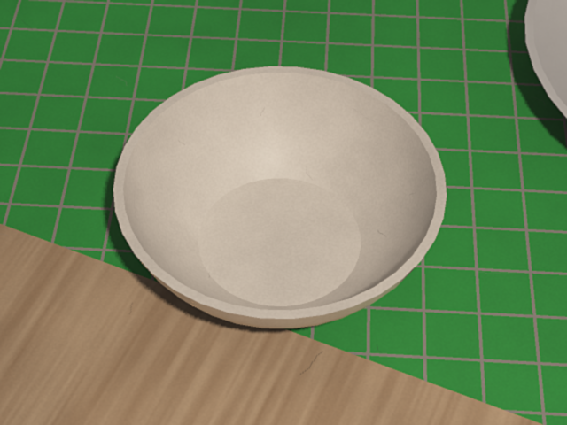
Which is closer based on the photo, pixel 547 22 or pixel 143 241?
pixel 143 241

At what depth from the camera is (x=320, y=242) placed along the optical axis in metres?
0.389

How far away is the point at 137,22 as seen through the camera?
463 mm

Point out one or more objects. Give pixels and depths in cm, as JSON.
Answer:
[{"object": "bowl", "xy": [280, 196], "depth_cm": 40.1}]

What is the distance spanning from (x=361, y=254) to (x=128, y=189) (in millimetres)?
79

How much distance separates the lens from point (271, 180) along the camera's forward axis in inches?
15.97

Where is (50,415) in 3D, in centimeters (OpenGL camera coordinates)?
(-6.9, -6.1, -35.1)

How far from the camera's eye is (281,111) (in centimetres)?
40.4

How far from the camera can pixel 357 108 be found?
1.299 ft

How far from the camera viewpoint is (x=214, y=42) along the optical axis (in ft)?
1.496

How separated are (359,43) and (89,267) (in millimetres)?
144

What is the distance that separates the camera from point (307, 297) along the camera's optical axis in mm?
374

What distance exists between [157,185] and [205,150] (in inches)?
0.95

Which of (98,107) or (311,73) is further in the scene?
(98,107)

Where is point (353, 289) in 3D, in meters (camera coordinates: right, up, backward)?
(0.022, -0.024, -0.371)

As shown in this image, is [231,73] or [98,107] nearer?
[231,73]

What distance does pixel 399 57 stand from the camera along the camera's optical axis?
45.2cm

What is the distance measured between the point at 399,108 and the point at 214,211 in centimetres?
7.0
